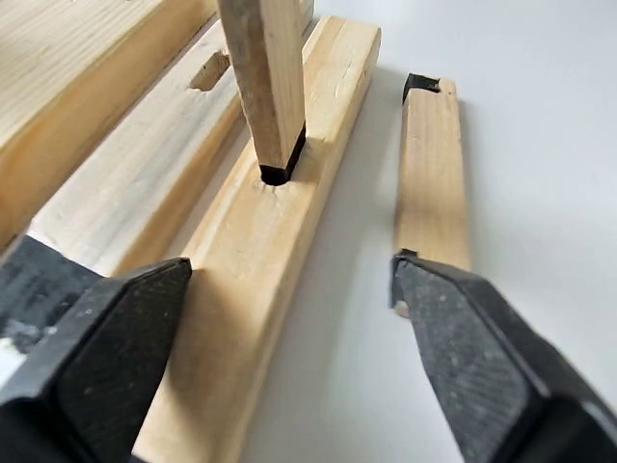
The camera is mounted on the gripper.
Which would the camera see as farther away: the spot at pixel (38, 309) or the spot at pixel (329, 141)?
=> The spot at pixel (329, 141).
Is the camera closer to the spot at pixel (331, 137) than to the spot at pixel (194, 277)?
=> Nope.
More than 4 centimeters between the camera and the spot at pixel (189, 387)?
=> Yep.
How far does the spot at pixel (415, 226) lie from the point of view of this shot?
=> 11.7 centimeters.
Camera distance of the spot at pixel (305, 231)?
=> 11.0 centimeters.
